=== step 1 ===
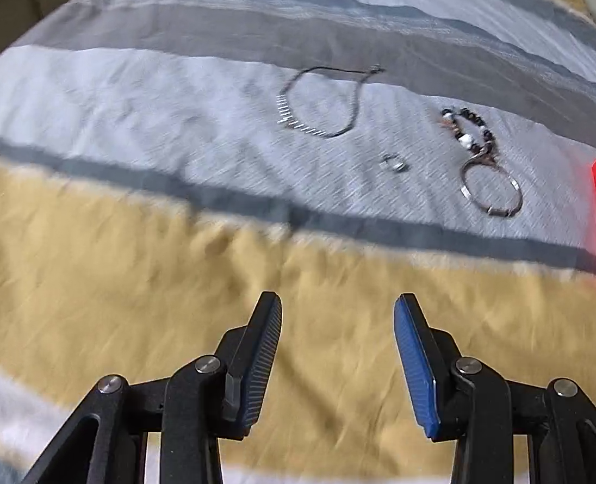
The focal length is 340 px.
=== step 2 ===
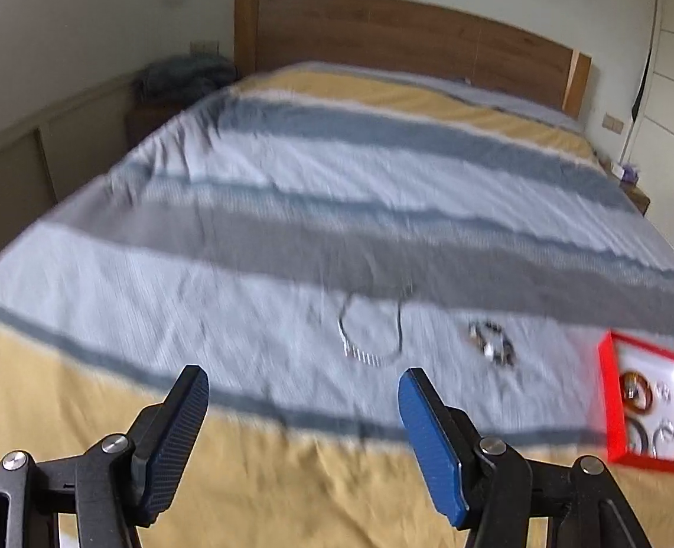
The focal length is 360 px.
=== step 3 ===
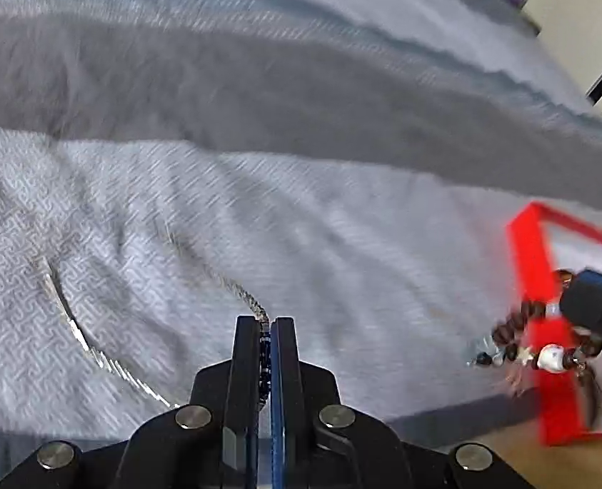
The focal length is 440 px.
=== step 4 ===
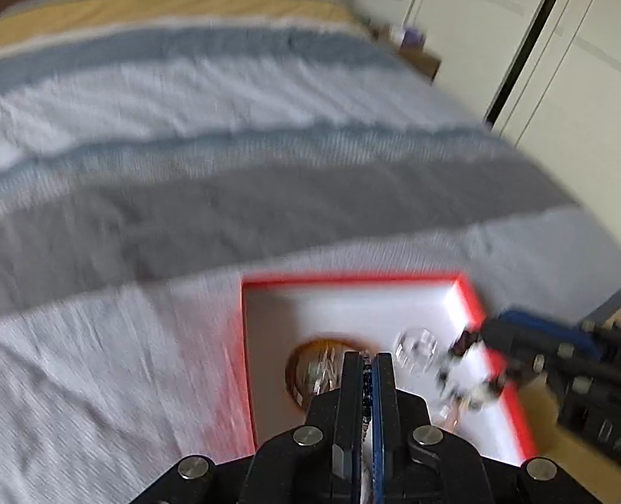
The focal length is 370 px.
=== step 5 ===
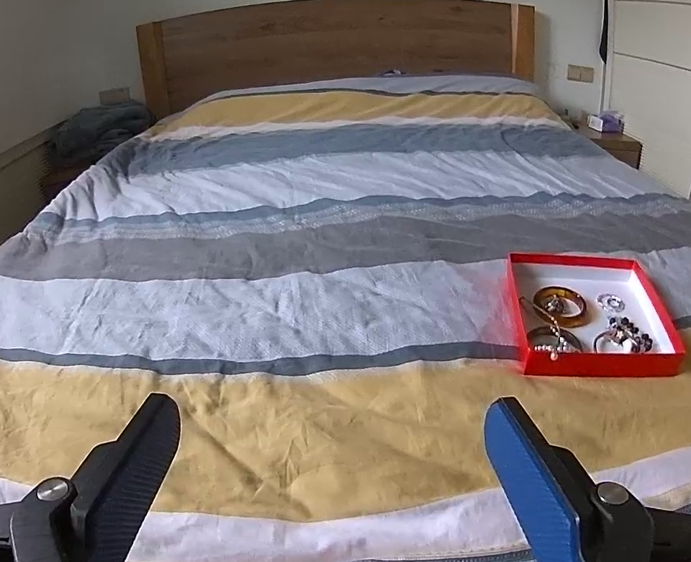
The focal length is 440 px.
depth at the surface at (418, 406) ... 40.9 cm
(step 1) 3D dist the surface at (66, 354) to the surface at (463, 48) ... 59.0 cm
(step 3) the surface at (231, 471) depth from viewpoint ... 7.0 cm
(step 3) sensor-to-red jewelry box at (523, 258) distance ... 33.6 cm
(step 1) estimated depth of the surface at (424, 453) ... 17.4 cm
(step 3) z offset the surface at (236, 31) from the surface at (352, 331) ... 12.5 cm
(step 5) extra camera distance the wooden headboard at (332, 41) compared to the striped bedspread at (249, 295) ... 116.5 cm
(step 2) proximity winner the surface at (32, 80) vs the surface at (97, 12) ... the surface at (32, 80)
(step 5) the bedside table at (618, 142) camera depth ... 172.3 cm
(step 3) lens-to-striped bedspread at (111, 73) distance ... 28.2 cm
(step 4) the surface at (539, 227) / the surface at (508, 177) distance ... 13.5 cm
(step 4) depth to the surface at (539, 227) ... 48.1 cm
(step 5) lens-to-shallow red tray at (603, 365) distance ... 41.6 cm
